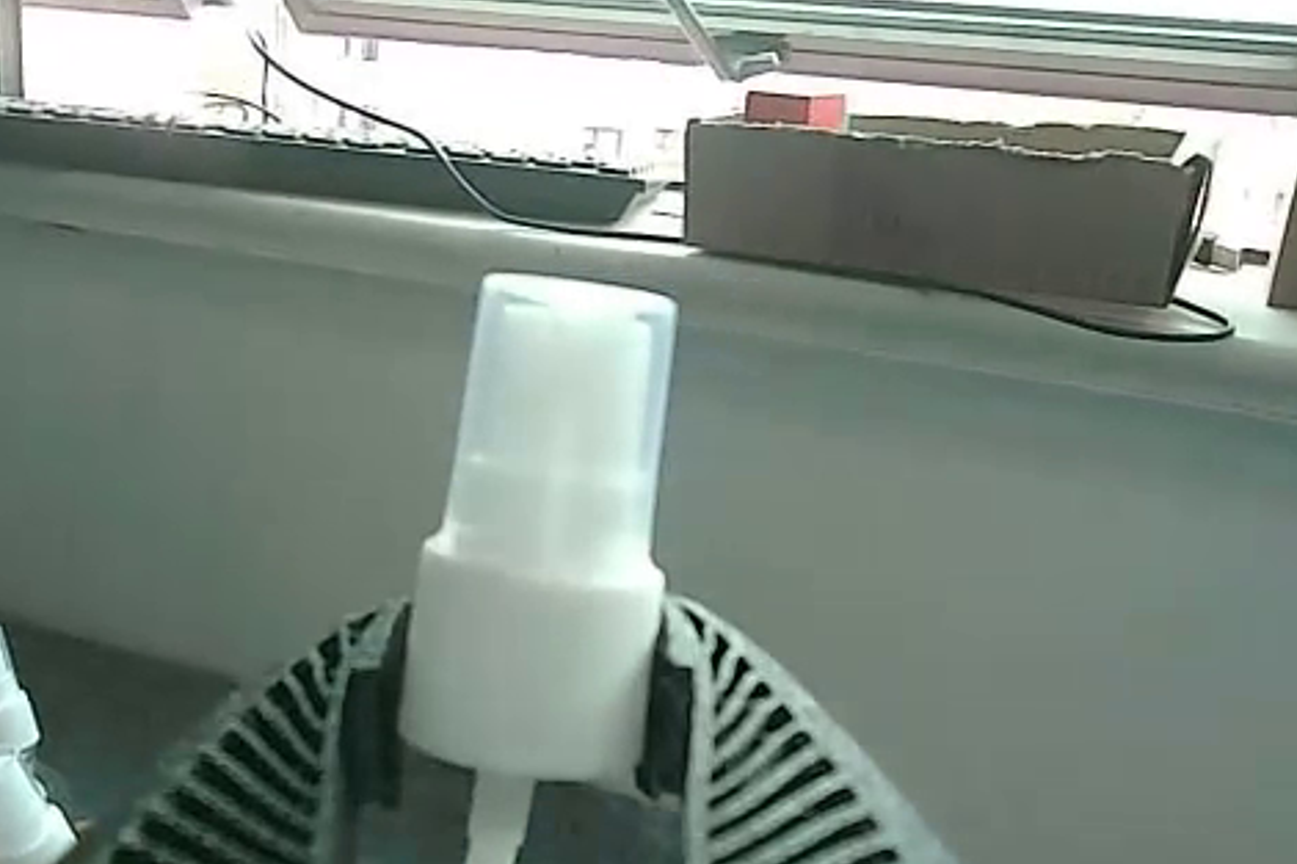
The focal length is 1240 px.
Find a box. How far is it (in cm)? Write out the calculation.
Location: (1025, 211)
Edge pixels: (689, 172), (1195, 222)
Apparent span = sqrt((1195 - 689)^2 + (222 - 172)^2) = 508 px
Physical span ≈ 17.5 cm
Depth = focal length * physical span / apparent span = 1240 * 17.5 / 508 = 42.7 cm
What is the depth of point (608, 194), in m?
0.517
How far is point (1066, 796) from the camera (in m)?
0.512
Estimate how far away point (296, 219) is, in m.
0.543
